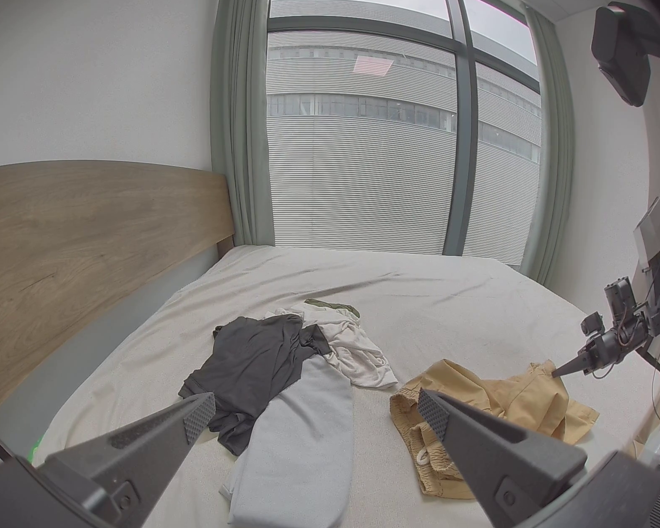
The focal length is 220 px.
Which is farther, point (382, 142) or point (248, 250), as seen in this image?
point (382, 142)

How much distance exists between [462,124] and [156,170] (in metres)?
1.890

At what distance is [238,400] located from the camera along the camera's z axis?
29.5 cm

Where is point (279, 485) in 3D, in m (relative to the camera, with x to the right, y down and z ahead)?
(-0.058, 0.274, 0.184)

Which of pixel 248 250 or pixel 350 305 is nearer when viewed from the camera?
pixel 350 305

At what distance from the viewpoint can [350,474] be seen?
0.730 ft

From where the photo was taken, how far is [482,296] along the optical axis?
2.735ft

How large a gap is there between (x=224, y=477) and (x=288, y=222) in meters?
1.453

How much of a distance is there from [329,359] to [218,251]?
1187 millimetres

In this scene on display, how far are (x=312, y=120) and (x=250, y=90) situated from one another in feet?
1.472

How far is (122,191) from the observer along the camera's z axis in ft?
1.510

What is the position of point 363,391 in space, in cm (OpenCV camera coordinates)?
(7.1, 25.4, 39.1)

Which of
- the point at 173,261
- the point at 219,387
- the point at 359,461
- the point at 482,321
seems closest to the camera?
the point at 359,461

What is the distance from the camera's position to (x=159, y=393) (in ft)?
1.002

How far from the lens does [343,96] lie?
1307mm

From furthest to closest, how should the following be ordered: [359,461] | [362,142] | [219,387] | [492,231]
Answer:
1. [492,231]
2. [362,142]
3. [219,387]
4. [359,461]

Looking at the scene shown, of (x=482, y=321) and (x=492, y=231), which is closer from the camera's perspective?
(x=482, y=321)

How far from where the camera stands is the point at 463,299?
0.798 metres

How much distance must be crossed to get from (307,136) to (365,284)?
1.109 metres

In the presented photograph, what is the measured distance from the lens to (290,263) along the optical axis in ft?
3.562

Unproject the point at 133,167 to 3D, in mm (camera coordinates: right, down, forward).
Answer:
(-604, -321, 498)

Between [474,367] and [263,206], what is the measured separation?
1.321 metres

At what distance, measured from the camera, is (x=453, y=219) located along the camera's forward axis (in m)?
1.566
